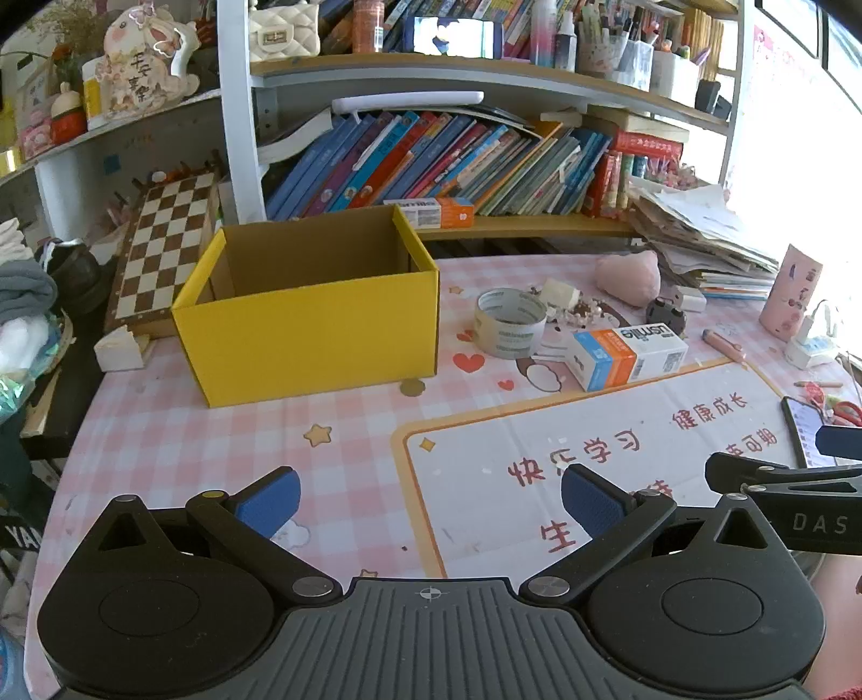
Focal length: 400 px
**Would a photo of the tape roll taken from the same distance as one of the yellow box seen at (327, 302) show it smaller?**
yes

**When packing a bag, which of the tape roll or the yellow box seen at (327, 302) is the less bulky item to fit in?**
the tape roll

